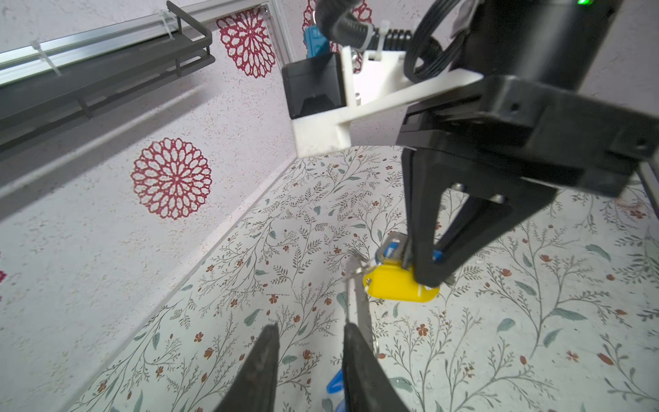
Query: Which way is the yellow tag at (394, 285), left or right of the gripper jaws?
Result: right
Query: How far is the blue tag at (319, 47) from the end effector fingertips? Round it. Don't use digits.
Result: thirteen centimetres
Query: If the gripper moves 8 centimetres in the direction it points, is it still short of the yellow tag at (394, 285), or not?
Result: no
